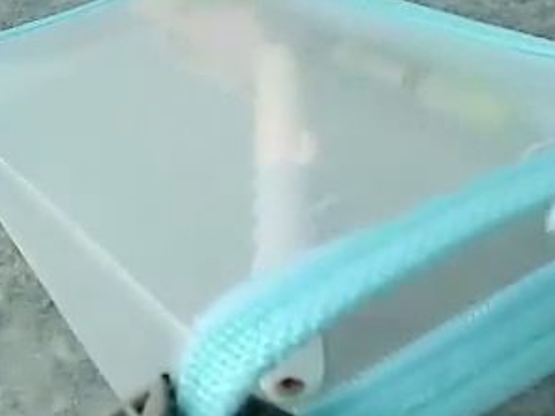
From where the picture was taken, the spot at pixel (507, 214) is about 13 cm away.
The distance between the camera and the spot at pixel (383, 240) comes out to 12 cm.
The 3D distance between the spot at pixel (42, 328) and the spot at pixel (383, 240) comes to 12 cm.
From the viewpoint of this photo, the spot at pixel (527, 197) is 13 cm away.
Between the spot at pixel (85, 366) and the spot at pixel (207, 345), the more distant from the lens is the spot at pixel (85, 366).
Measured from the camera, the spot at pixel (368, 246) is 12 cm away.
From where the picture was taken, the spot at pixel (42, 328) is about 21 cm away.
